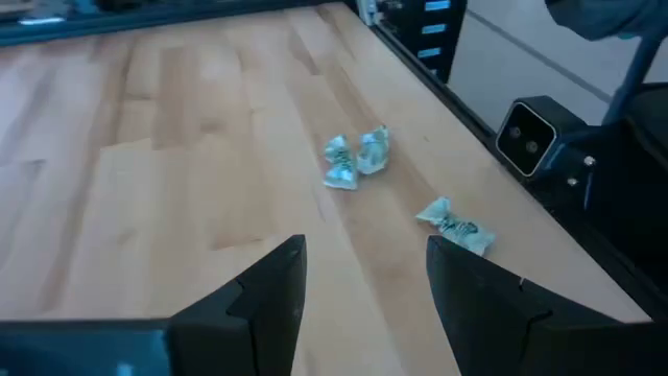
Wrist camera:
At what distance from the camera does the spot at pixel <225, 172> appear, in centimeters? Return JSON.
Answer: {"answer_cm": 27.0}
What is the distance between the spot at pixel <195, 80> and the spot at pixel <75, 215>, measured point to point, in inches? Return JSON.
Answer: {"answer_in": 7.6}
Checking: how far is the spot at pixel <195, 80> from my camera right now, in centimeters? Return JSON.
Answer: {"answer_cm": 37.2}
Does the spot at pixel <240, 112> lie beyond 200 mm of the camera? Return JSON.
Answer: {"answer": true}
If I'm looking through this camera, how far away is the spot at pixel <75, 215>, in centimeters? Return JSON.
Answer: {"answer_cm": 24.2}
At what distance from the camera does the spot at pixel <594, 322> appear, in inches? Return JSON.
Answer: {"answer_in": 2.2}
